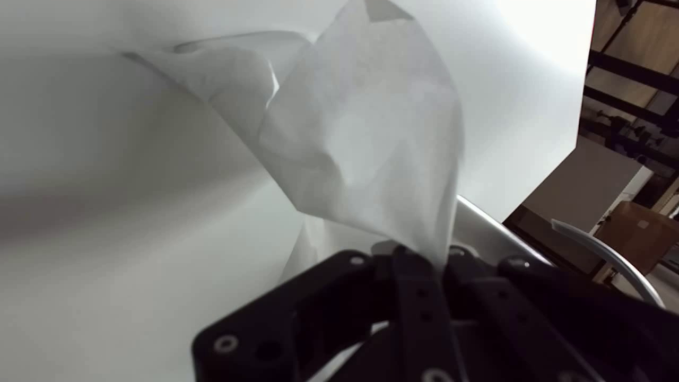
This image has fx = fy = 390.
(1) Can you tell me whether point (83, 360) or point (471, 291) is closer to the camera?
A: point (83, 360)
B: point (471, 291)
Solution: B: point (471, 291)
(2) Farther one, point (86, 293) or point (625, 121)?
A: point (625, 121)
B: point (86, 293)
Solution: A: point (625, 121)
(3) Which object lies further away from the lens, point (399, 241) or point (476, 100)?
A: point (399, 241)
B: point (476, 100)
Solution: B: point (476, 100)
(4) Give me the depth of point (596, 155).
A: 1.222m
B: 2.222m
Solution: B: 2.222m
